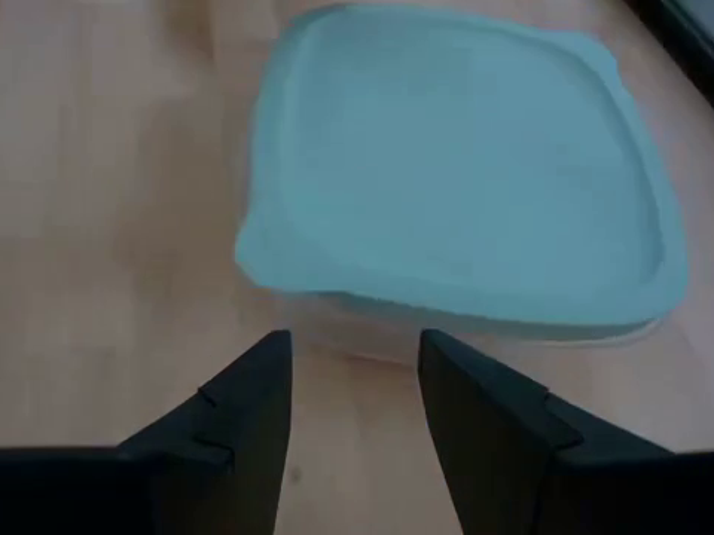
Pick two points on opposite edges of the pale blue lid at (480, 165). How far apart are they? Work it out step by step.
Physical size: about 15.4 cm
Edge pixels: (253, 135), (671, 192)
Apparent size = sqrt((671 - 253)^2 + (192 - 135)^2) = 422 px
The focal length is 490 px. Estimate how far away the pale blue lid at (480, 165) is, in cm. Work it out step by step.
Distance from the camera = focal length * physical size / apparent size = 490 * 15.4 / 422 = 17.9 cm
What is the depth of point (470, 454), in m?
0.080
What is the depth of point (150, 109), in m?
0.269
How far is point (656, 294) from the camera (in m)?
0.153
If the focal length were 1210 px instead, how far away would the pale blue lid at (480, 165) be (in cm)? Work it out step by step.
Distance from the camera = focal length * physical size / apparent size = 1210 * 15.4 / 422 = 44.2 cm
